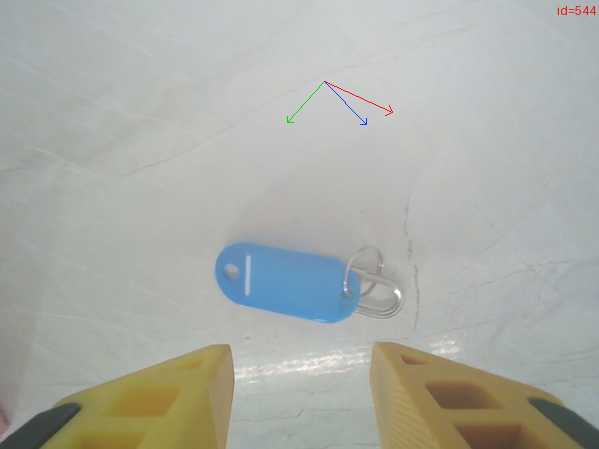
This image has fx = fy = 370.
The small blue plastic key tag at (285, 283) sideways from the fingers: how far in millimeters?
5 millimeters to the left

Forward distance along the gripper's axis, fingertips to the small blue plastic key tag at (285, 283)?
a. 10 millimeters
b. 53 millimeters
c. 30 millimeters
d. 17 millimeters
c

